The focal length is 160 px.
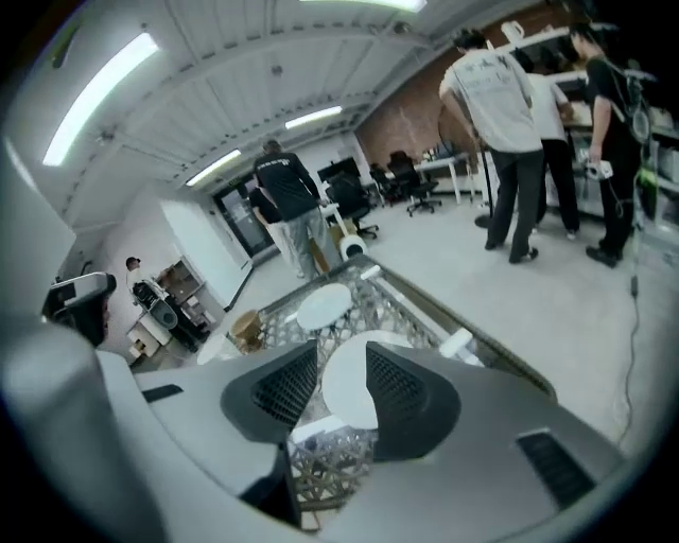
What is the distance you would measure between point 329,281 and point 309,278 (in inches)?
50.87

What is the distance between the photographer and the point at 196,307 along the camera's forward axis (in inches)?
83.91

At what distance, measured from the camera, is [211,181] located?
3402 mm

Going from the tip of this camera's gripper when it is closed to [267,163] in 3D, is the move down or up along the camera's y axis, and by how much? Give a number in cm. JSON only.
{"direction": "up", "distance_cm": 95.2}

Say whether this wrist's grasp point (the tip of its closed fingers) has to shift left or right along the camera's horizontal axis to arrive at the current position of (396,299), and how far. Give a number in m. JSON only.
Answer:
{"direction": "right", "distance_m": 0.123}

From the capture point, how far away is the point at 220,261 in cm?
312.3

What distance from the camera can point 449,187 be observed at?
2.738 m

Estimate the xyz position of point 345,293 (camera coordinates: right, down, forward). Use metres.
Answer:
(0.003, 0.071, 0.415)

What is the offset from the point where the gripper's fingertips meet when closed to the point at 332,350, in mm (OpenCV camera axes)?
(-17, 120, 200)

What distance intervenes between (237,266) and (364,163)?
4.941m

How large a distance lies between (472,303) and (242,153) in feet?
16.567

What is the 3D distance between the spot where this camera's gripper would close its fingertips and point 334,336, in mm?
251

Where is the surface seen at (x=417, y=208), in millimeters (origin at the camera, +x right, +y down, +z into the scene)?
(1440, -1139, 2913)

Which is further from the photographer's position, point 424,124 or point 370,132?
point 370,132

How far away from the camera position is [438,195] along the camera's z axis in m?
3.080

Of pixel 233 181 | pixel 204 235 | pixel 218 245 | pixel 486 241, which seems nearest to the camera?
pixel 486 241

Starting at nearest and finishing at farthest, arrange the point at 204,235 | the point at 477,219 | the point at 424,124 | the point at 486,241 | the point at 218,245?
the point at 486,241
the point at 477,219
the point at 424,124
the point at 204,235
the point at 218,245

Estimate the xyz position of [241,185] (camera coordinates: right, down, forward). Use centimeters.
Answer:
(-318.4, -251.0, 417.0)

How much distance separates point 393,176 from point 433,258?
2.989 m

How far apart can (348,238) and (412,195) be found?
165.4 centimetres

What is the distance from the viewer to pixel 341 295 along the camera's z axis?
0.418 meters

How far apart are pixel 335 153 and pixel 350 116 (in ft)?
3.906

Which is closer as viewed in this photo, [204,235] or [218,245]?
[204,235]

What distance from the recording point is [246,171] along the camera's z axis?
3785mm

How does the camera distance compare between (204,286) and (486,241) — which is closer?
(486,241)

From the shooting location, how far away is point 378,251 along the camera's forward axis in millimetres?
2115

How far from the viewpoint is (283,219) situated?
1439mm
